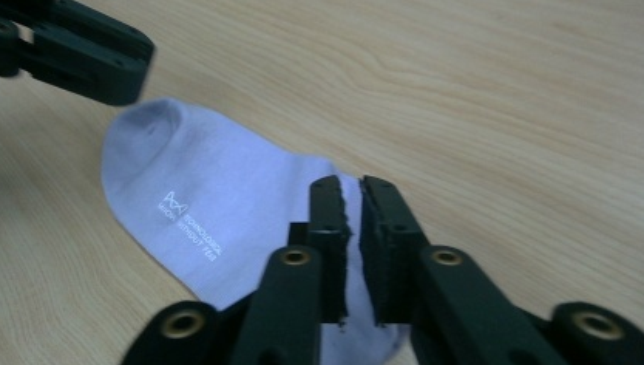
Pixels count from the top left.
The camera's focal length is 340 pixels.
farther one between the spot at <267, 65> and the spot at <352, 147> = the spot at <267, 65>
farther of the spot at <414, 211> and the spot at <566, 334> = the spot at <414, 211>
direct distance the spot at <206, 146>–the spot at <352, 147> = 7.8 centimetres
